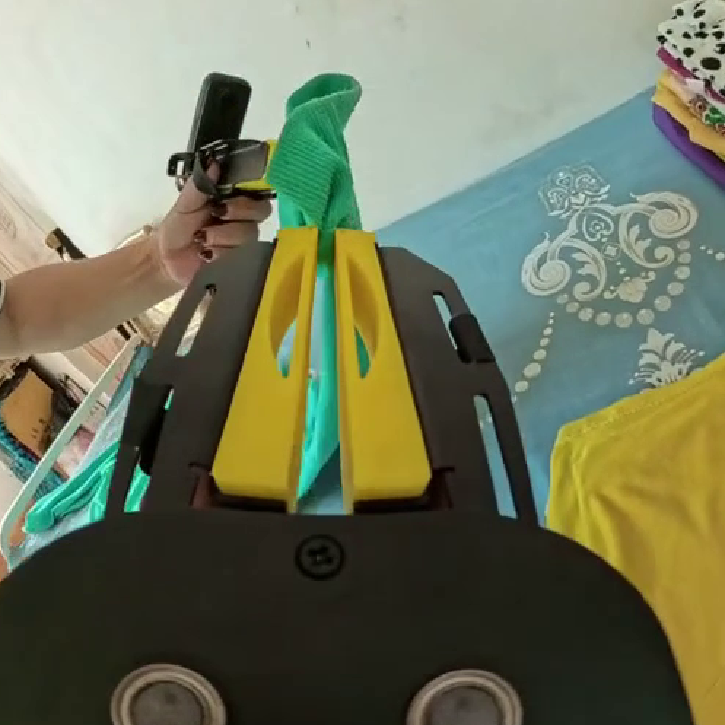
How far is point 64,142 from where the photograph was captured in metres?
0.938

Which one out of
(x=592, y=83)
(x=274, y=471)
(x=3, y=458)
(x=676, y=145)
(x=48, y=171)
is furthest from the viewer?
(x=3, y=458)

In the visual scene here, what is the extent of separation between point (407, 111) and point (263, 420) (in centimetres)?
84.9

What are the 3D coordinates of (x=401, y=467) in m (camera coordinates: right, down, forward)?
(0.007, 0.018, 0.071)

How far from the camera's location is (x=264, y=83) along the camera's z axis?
724 mm

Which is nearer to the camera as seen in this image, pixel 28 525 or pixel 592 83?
pixel 592 83

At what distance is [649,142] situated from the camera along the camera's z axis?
52.9 centimetres

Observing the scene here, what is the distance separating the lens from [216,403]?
2.90 inches

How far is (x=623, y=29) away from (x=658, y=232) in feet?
1.511

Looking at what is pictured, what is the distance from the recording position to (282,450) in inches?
2.76

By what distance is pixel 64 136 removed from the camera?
36.22 inches

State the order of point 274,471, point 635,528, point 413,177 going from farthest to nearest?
1. point 413,177
2. point 635,528
3. point 274,471

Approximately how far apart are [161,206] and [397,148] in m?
0.737

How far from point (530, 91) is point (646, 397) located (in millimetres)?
649

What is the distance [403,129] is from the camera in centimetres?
76.6

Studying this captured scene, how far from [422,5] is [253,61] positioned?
38.8 centimetres

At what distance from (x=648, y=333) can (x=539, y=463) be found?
183 millimetres

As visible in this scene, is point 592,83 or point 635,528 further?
point 592,83

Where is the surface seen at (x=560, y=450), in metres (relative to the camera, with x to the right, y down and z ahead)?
(0.182, 0.089, 0.365)

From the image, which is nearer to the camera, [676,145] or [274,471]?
[274,471]

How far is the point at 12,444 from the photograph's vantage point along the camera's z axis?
212.0 centimetres

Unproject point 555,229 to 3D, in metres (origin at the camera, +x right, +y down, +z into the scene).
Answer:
(0.307, -0.189, 0.581)

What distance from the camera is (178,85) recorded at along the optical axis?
0.751m
